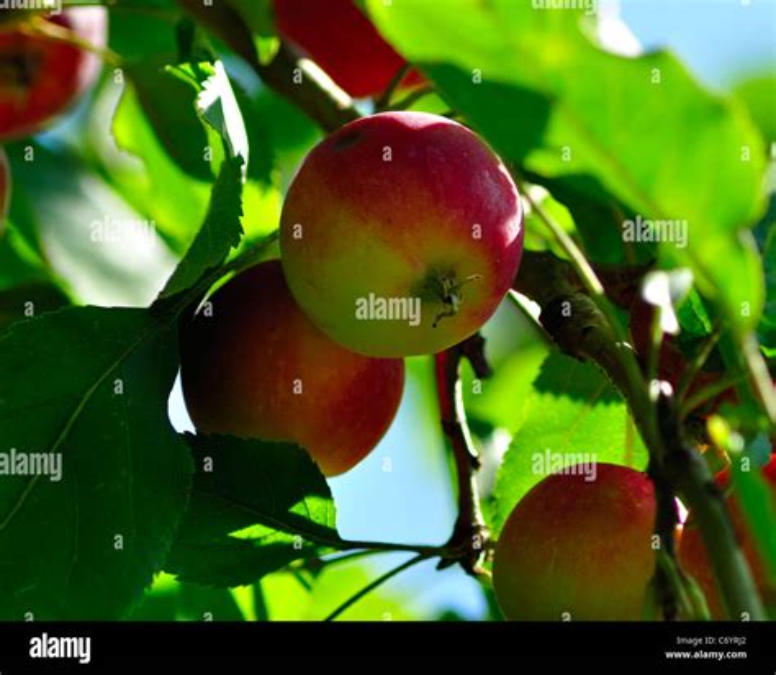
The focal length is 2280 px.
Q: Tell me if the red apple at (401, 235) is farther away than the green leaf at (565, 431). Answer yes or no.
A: no
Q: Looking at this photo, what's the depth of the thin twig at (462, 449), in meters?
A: approximately 0.609 meters
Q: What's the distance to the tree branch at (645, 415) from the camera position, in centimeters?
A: approximately 47.8 centimeters
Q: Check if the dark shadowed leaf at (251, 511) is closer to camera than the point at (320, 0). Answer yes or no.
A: yes
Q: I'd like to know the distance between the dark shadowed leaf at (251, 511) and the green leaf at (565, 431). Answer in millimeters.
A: approximately 113 millimeters
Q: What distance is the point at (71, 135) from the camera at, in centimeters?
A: approximately 84.1 centimeters
